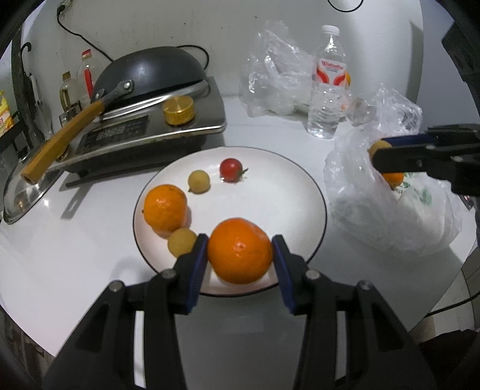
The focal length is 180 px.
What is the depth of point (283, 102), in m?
0.370
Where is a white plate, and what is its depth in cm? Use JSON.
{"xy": [275, 195], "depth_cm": 19.7}
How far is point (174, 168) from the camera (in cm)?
20.1
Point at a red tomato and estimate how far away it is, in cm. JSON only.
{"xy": [232, 171], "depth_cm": 20.1}
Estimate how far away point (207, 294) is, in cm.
9.9
